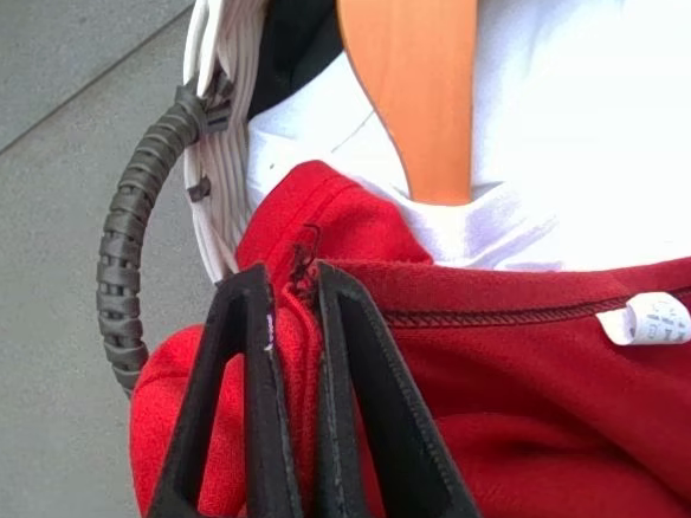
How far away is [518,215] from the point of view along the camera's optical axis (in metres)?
0.282

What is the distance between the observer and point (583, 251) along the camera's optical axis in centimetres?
28.0

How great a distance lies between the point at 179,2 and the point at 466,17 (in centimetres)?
35.8

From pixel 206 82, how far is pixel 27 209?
0.412 meters

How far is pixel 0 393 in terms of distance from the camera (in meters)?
0.667

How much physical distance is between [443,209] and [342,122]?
0.162 ft

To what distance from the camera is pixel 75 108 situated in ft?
1.948

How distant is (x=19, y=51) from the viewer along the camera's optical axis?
579 millimetres

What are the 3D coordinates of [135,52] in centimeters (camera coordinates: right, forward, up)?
(-16.1, 58.6, 15.7)

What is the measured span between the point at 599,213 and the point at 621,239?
12 mm

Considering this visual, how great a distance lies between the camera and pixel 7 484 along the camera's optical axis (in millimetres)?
698

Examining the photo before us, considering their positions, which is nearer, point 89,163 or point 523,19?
point 523,19

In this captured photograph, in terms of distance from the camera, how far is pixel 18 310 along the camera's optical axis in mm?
642

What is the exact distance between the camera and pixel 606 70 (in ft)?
0.943

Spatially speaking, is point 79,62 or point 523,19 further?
point 79,62

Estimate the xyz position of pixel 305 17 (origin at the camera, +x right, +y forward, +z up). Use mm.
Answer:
(-16, 293, 88)

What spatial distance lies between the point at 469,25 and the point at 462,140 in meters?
0.038

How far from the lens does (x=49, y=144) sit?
60.1 cm

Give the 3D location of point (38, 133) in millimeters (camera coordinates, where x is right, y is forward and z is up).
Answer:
(-244, 597, 102)

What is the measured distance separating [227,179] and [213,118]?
0.024m
